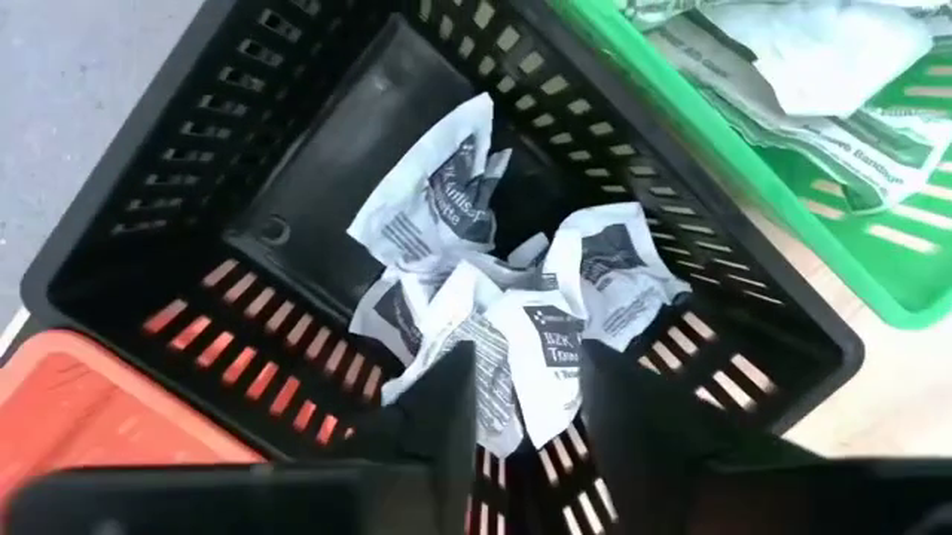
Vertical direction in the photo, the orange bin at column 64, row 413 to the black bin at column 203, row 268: up.
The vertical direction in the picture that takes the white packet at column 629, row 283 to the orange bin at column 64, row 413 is down.
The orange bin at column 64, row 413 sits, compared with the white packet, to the left in the photo.
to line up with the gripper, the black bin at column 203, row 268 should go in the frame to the right.
